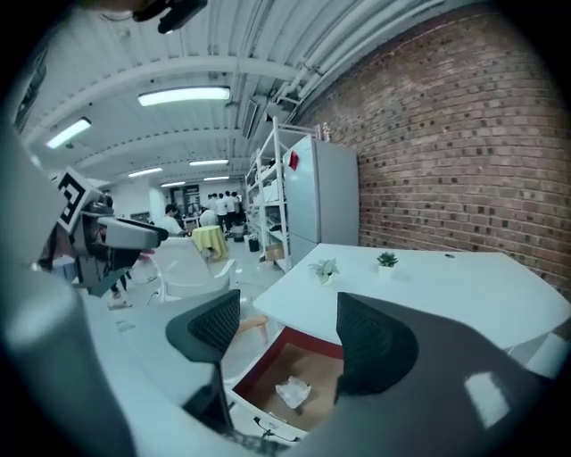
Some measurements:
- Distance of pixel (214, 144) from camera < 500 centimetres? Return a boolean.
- True
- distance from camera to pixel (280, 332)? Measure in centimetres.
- Roughly 37.5 centimetres.
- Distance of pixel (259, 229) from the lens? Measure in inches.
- Around 109.7 inches.
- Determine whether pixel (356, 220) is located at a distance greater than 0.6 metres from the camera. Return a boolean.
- True
